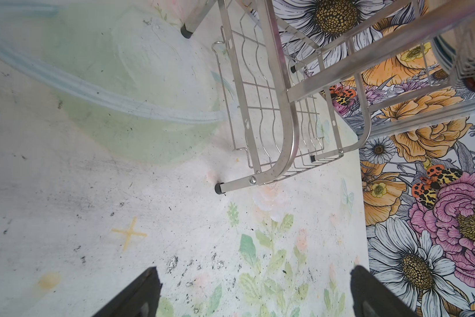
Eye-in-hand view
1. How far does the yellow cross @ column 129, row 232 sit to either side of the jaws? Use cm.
13.2 cm left
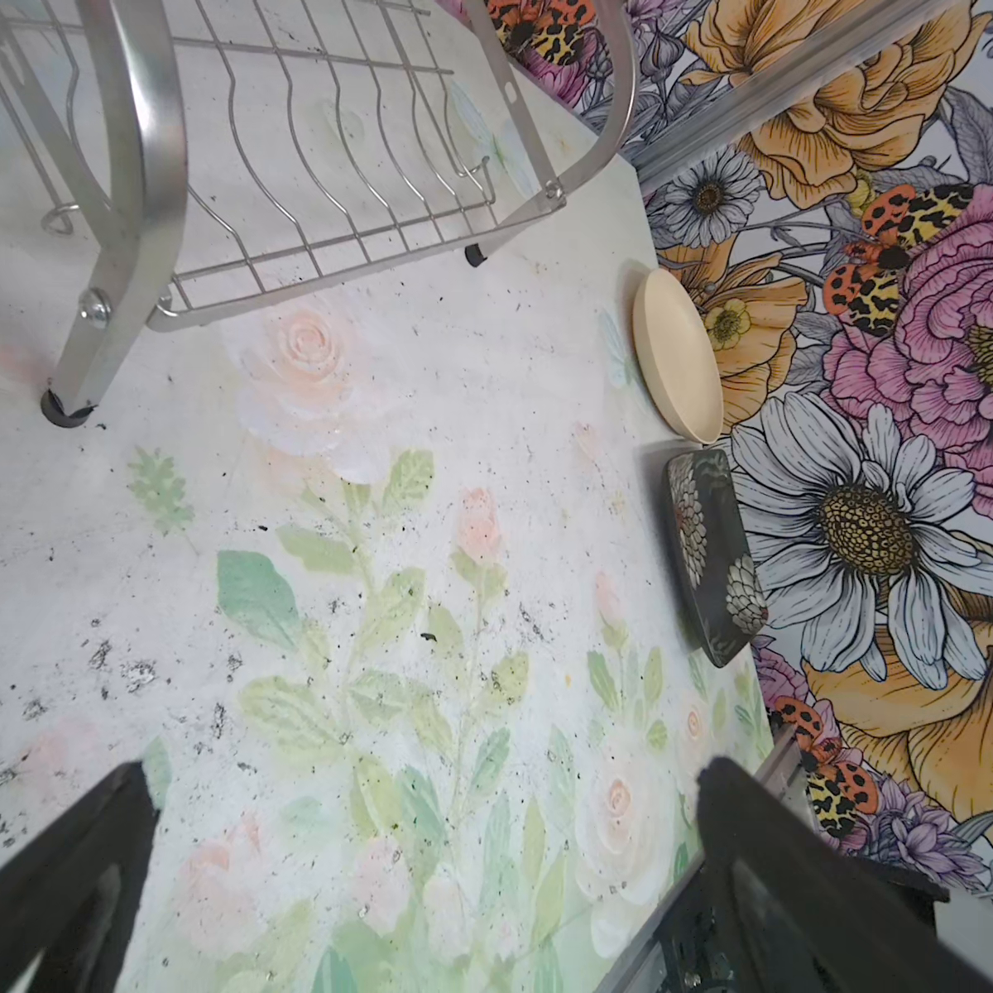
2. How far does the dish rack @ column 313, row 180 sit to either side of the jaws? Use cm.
6.4 cm left
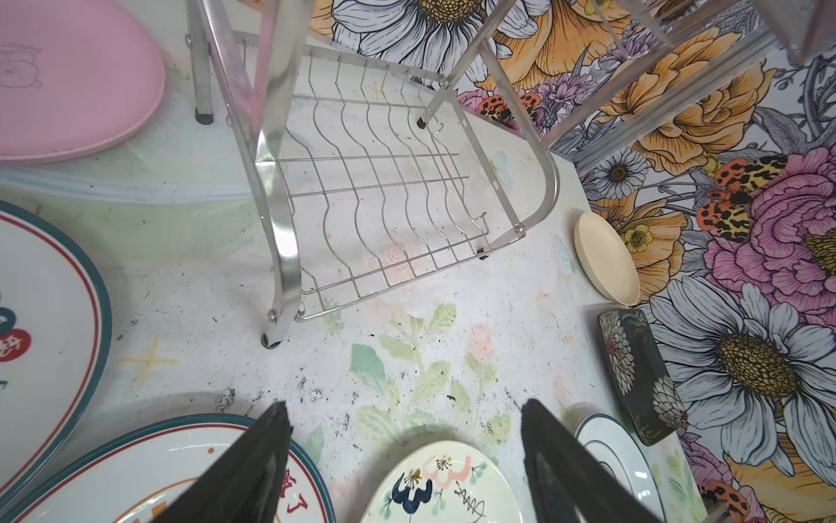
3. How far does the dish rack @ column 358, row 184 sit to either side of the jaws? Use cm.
5.9 cm left
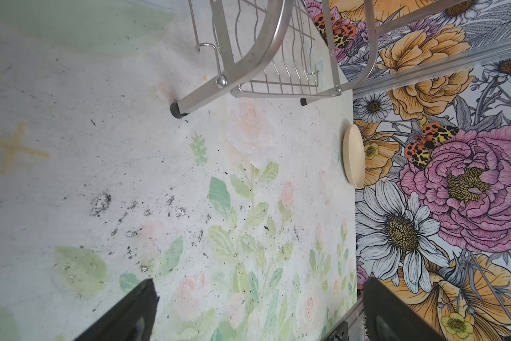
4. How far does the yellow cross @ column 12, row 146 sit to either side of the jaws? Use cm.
15.6 cm left
